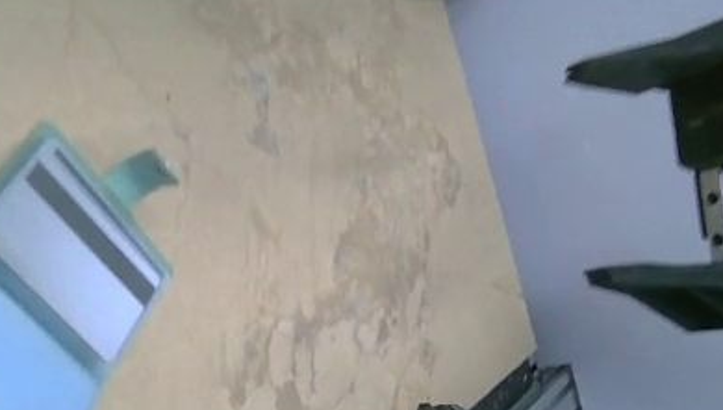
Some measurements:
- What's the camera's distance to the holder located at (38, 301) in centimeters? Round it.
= 33
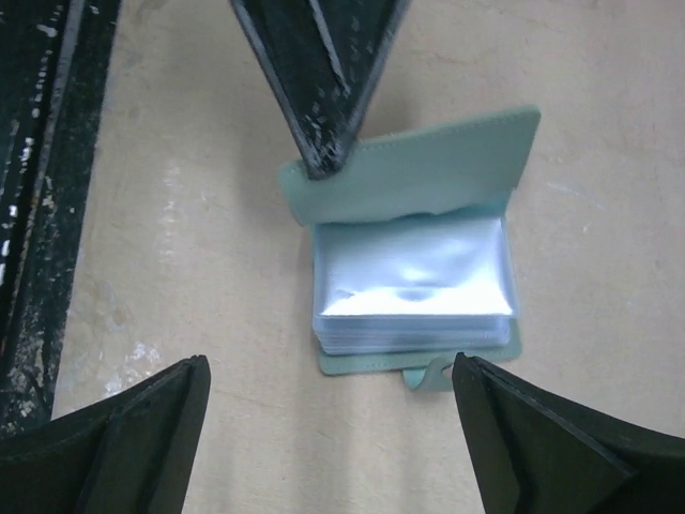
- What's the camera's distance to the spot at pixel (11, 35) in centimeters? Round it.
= 27
